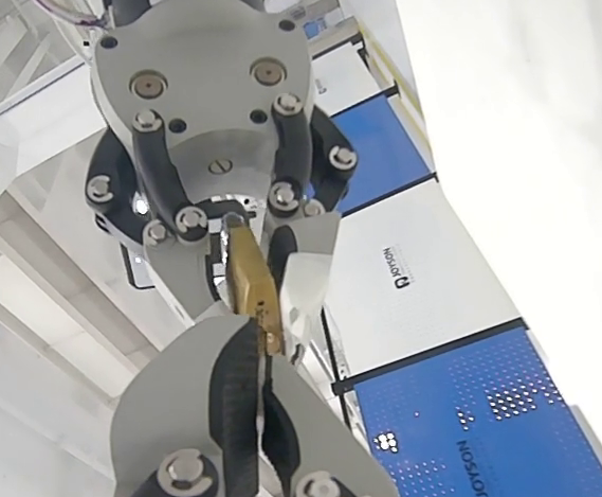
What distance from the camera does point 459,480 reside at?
2.122 m

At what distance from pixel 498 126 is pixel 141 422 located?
1.390ft

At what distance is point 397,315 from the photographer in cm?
292.3

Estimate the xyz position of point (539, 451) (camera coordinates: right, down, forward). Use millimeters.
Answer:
(1049, 872, 2122)

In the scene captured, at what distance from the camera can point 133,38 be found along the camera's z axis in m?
0.178

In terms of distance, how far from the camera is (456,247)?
10.421 ft

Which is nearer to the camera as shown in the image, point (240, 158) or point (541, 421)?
point (240, 158)

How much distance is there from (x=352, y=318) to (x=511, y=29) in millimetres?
2716

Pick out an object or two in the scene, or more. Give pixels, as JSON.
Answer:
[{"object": "key", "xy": [268, 341]}]

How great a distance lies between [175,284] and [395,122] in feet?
14.460

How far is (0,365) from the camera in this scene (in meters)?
3.916

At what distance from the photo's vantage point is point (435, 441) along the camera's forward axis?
2.295 metres

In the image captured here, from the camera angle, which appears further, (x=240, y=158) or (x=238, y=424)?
(x=240, y=158)

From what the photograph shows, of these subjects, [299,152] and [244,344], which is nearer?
[244,344]

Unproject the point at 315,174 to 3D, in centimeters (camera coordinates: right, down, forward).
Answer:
(0.5, -2.5, 18.2)

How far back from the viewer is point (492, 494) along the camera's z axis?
203.4 cm

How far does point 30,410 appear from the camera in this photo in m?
4.007

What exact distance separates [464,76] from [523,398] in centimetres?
221.6
